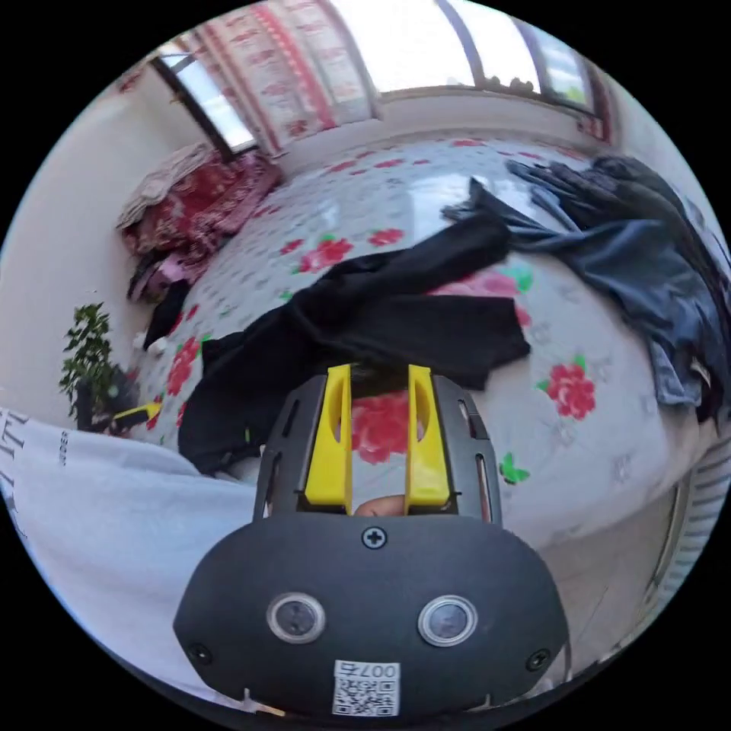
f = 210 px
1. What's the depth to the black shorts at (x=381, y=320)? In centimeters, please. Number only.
27
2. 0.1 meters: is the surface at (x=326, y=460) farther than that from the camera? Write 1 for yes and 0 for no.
0
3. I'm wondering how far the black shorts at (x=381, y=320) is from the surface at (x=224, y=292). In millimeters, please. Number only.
550
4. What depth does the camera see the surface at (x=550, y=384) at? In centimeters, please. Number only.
19
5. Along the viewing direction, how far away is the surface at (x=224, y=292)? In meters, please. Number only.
0.53
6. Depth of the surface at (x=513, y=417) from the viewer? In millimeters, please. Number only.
190
